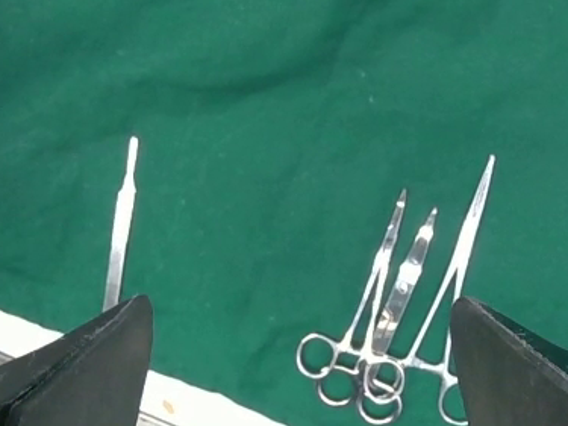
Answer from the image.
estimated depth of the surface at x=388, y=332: 13.4 inches
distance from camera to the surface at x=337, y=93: 12.6 inches
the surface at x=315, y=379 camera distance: 14.1 inches
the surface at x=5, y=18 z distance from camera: 13.9 inches
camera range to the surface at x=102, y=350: 4.5 inches
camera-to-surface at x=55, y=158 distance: 14.4 inches
